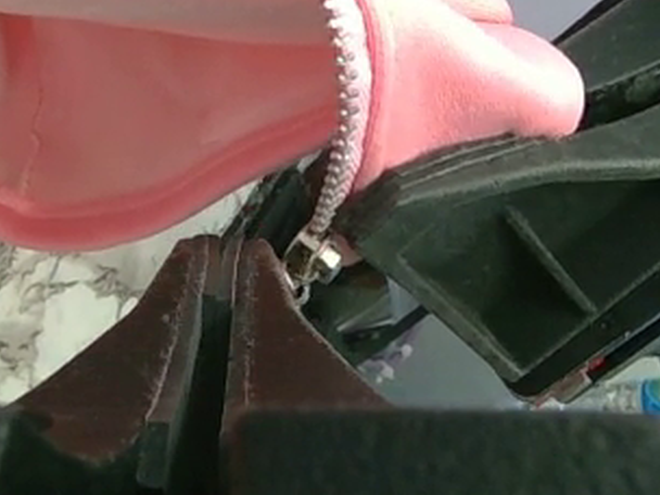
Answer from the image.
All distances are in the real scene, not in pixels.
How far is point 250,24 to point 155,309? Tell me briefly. They're about 67 millimeters apart.
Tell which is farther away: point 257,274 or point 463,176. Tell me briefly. It would be point 463,176.
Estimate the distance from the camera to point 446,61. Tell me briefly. Estimated at 142 millimeters.
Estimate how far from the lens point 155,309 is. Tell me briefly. Roughly 105 millimeters from the viewpoint.
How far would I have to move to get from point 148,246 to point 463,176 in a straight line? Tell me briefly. Close to 284 millimeters.
